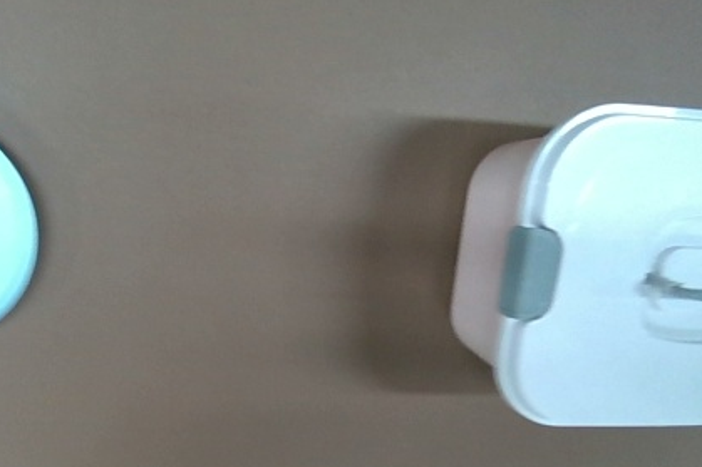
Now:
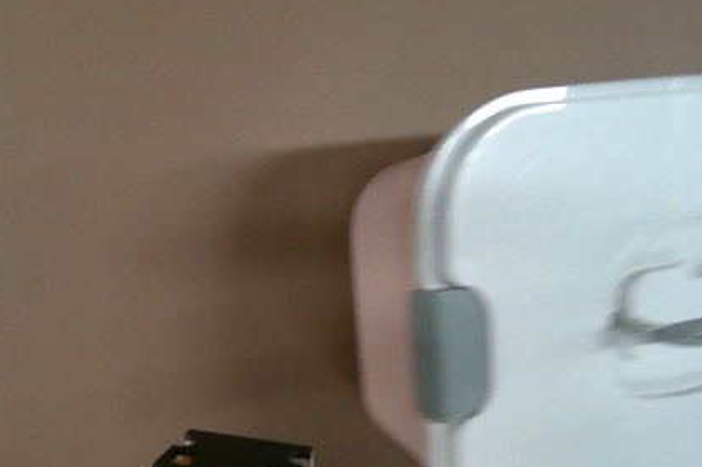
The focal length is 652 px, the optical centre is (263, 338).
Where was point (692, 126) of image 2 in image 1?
out of view
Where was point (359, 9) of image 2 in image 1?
[510, 20]
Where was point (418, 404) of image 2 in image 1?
[498, 306]
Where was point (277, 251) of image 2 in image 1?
[410, 193]
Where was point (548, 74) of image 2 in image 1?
[646, 94]
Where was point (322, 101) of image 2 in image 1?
[467, 86]
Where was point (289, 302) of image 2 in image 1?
[410, 232]
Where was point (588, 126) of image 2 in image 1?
[660, 136]
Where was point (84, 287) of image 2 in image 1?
[270, 191]
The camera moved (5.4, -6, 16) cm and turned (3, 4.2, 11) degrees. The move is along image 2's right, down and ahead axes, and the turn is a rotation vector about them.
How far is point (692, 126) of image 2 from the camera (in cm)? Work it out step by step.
In image 1: out of view, so can't triangulate
Depth by eye ≈ 32.9 cm
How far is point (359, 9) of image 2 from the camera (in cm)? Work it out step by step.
In image 1: (510, 20)
Lens distortion: small
Corrected for the turn = (510, 20) rotated by (-3, -4.2, -11) degrees = (393, 33)
Shift in x = 393 − 359 = 34 px
Pixels from centre = 393 − 263 = 130 px
Depth = (focal length × move right − pixels from centre × move ahead) / shift = (652 × 5.4 − 130 × 16) / 34 = (3520.8 − 2080) / 34 = 1440.8 / 34 = 42.4 cm
